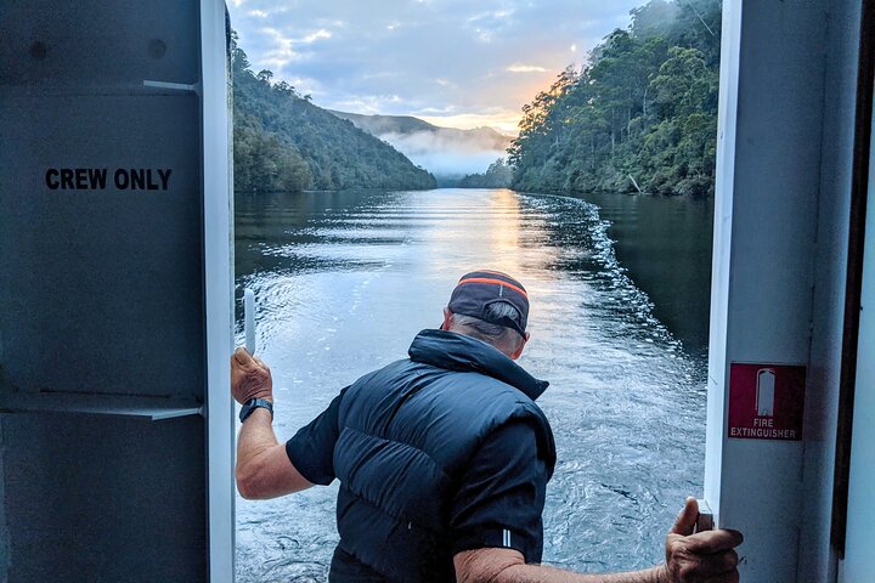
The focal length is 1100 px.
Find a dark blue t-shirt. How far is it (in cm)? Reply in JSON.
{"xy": [475, 499], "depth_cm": 226.2}
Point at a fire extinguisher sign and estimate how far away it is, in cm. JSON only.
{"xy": [766, 401], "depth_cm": 232.4}
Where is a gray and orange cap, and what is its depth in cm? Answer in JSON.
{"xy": [490, 294], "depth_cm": 265.7}
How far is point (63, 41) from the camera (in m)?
2.568
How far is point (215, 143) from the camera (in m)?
2.557
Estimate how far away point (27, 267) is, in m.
2.644
